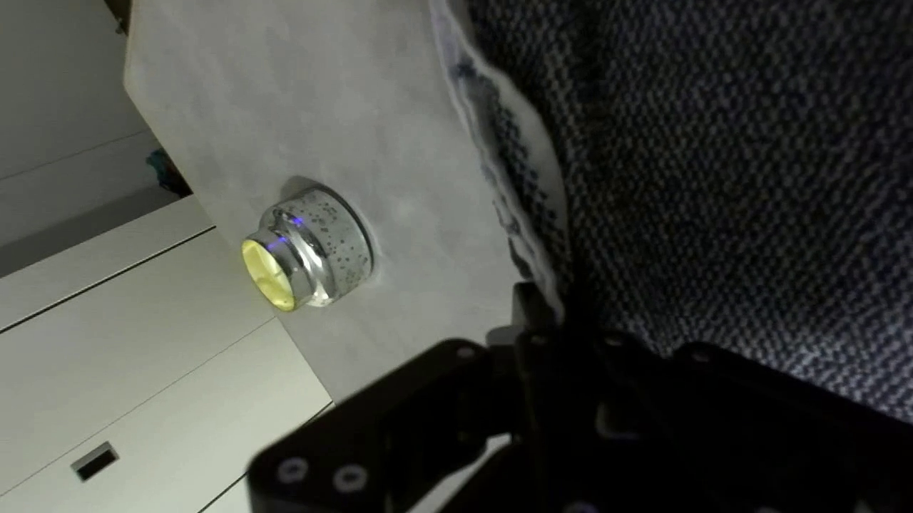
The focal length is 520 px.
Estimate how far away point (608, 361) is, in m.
0.120
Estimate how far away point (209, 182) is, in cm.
51.8
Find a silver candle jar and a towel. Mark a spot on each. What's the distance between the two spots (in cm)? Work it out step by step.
Silver candle jar: at (317, 250), depth ≈ 34.8 cm
Towel: at (735, 179), depth ≈ 15.4 cm
Gap across the image ≈ 17.5 cm
Depth gap = 34.8 − 15.4 = 19.4 cm
Distance = √(gap across the image² + depth gap²) = √(17.5² + 19.4²) = 26.1 cm
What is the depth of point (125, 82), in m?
0.540
